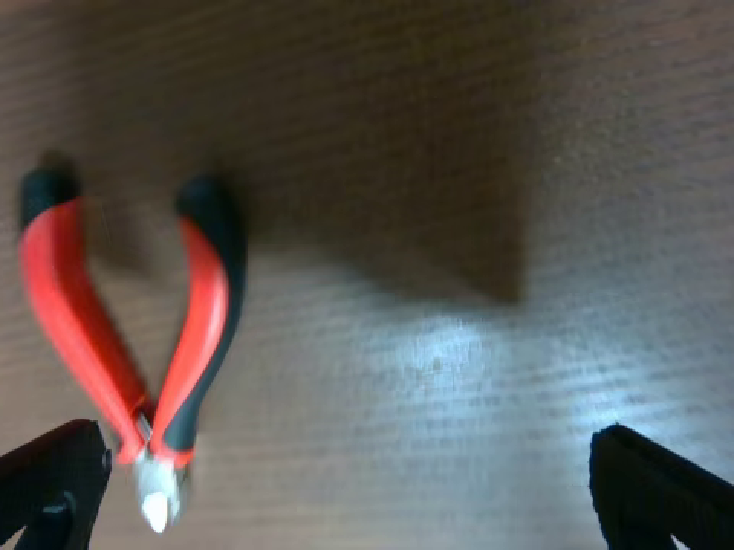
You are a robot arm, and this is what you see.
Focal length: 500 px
The gap between the jaw tips and the pliers is about 73mm.
